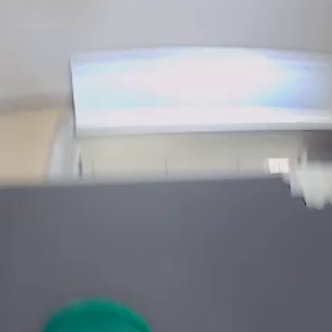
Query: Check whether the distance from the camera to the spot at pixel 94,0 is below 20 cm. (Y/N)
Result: N.
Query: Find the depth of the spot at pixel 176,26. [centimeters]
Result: Looks like 41.3 cm.
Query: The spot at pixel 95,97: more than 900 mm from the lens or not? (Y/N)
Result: N.
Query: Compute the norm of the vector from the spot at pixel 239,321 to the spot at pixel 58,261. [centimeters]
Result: My estimate is 14.9 cm.
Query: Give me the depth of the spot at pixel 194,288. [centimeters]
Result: The spot at pixel 194,288 sits about 29.8 cm away.
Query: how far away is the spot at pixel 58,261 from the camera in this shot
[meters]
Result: Close to 0.313 m.
